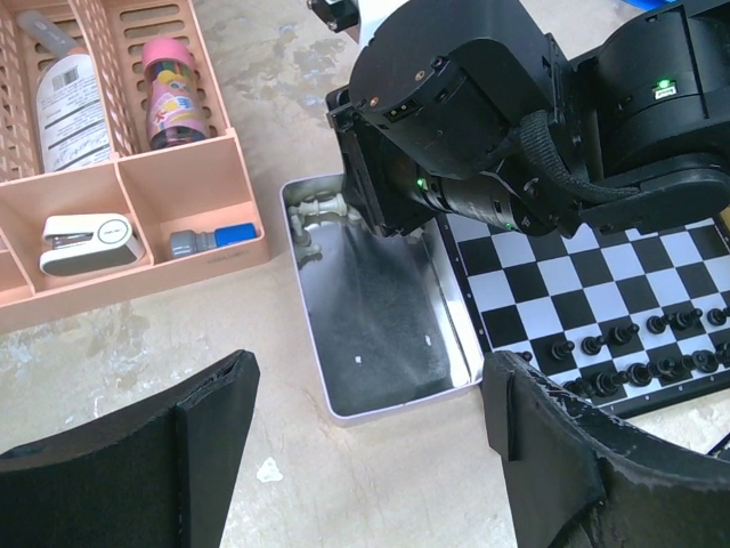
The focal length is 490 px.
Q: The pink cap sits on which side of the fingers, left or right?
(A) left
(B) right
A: A
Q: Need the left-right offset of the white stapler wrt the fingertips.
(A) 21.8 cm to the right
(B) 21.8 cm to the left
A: B
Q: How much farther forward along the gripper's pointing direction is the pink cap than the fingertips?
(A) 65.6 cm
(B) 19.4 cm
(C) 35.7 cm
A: C
